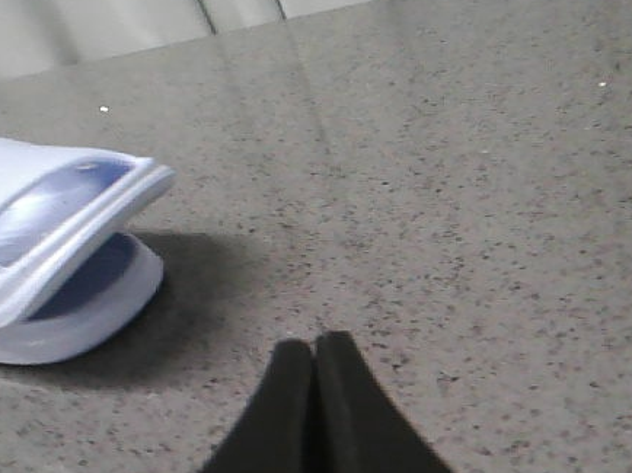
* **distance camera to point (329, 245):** 33.9 cm.
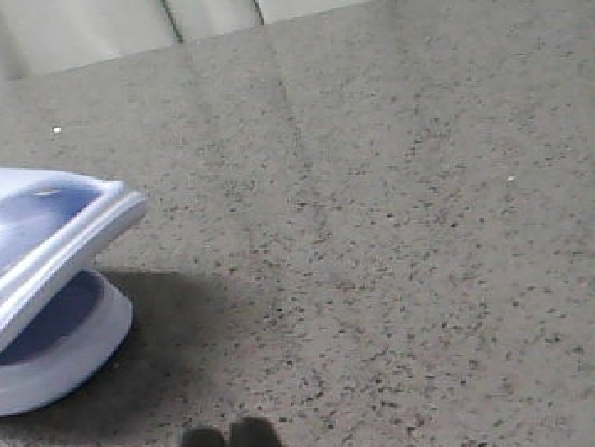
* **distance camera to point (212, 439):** 10.5 cm.
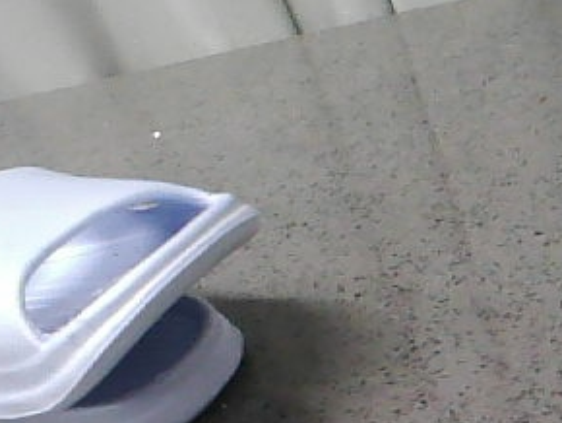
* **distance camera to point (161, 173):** 55.5 cm.
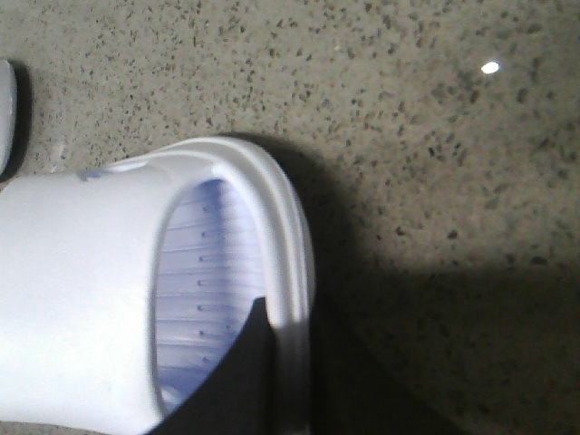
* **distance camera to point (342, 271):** 13.0 cm.
